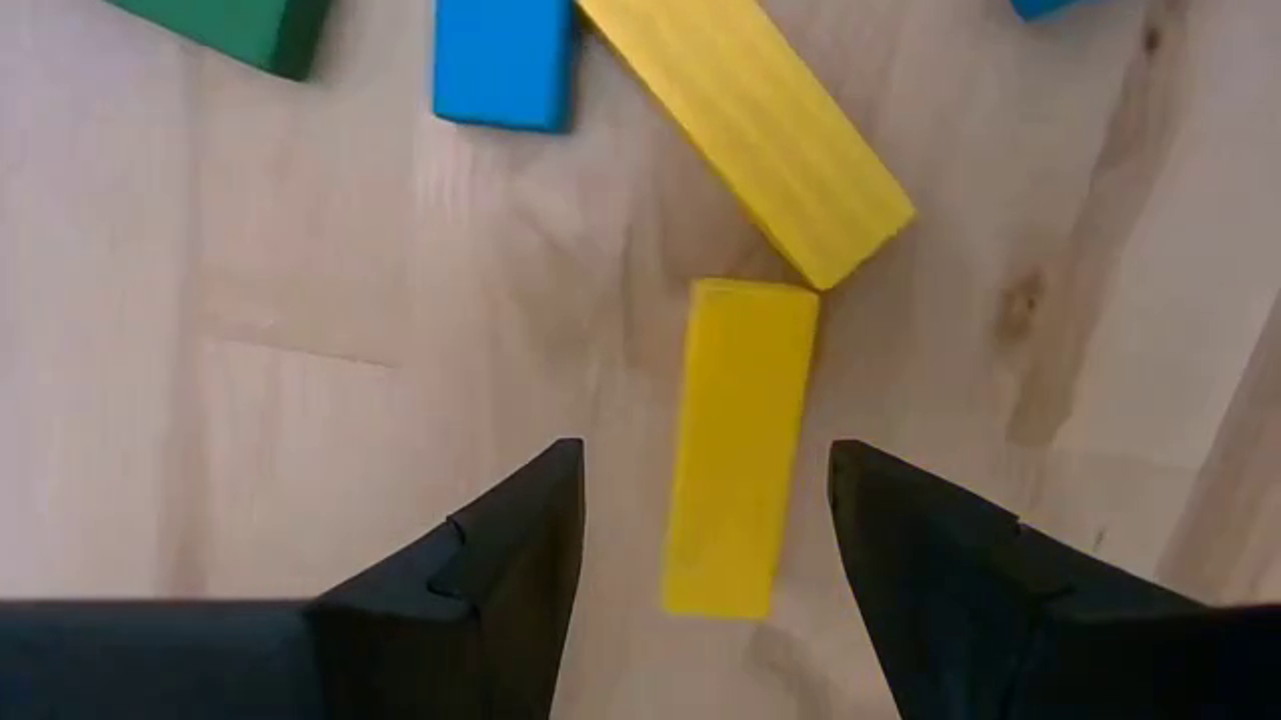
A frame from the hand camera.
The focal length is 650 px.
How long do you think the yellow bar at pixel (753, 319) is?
7.2 cm.
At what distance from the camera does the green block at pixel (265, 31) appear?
12.1 cm.
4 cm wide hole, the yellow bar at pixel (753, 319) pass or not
Yes.
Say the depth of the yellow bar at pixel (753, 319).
12.5 cm.
